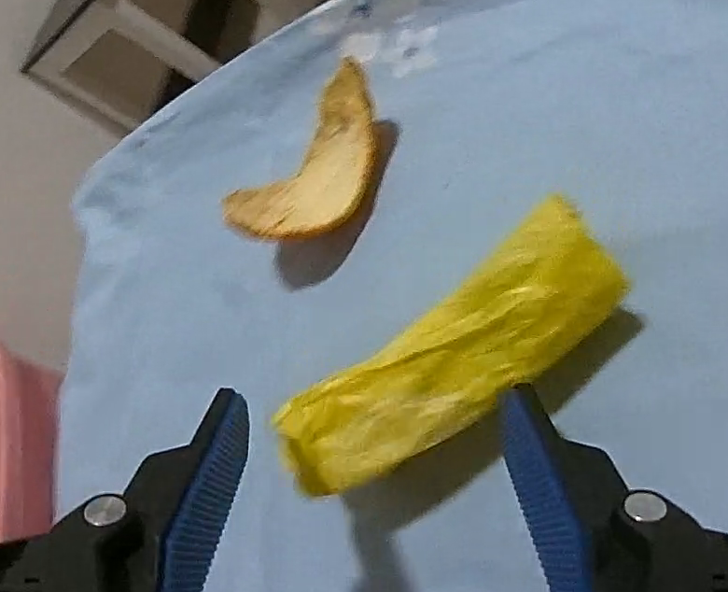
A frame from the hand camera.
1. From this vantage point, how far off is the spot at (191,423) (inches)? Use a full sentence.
Looking through the camera, the spot at (191,423) is about 8.5 inches away.
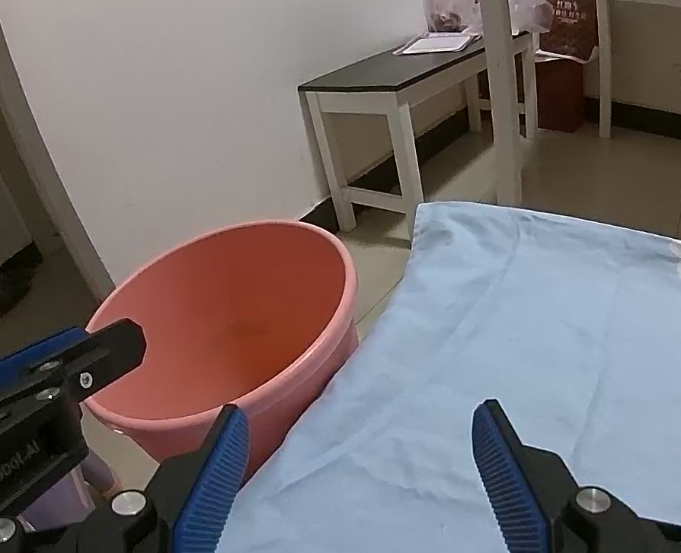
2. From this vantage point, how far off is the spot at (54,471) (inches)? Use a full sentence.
Looking through the camera, the spot at (54,471) is about 3.4 inches away.
